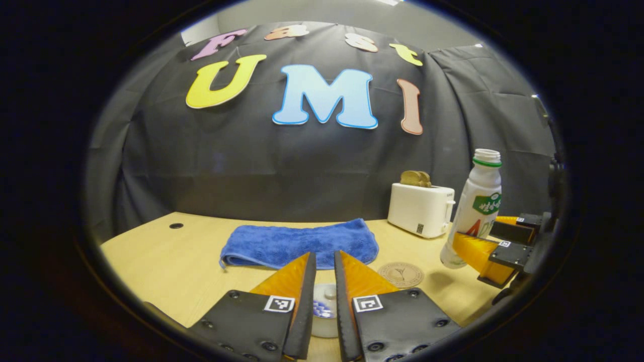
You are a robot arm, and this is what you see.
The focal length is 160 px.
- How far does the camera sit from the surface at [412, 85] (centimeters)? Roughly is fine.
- Estimated at 60 cm.
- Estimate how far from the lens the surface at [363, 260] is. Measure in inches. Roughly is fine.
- I'd estimate 13 in.
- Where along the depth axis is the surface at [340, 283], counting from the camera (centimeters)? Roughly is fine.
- It's about 9 cm away.
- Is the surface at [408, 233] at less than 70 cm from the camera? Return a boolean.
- true
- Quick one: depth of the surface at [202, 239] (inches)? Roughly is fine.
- I'd say 14 in.
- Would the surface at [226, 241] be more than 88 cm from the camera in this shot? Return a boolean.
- false
